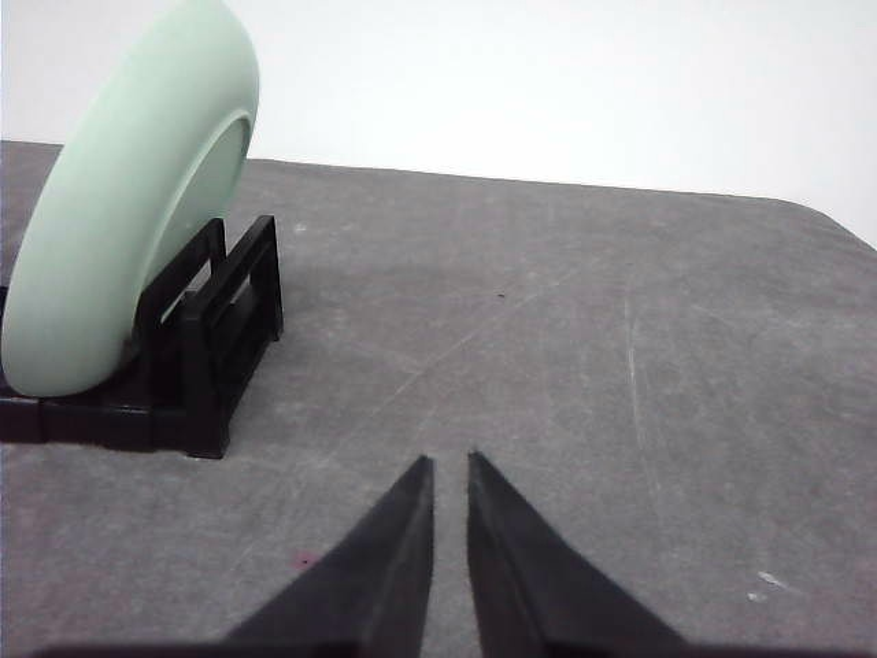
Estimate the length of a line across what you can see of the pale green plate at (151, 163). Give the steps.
Real span ≈ 17.1 cm
Edges: (9, 381), (243, 30)
Apparent span = √((243 - 9)² + (381 - 30)²) = 422 px
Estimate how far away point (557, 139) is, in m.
0.683
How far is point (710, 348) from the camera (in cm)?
41.7
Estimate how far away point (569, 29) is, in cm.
62.8
